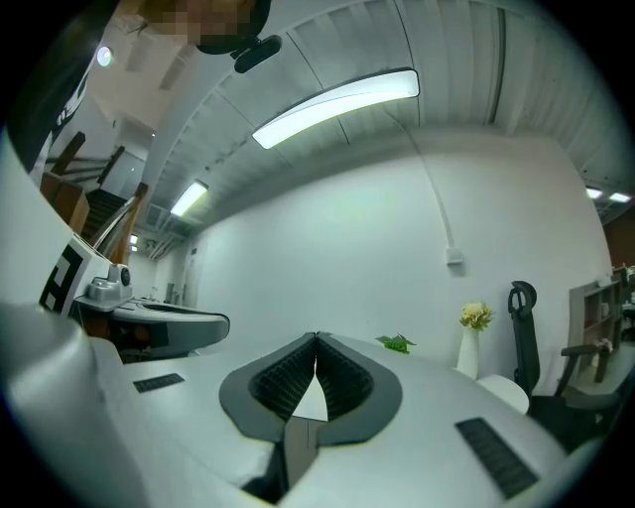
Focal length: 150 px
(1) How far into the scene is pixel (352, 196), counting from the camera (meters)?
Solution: 1.12 m
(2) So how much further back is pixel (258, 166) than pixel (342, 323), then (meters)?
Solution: 0.78 m
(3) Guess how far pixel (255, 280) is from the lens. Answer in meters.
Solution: 1.37 m
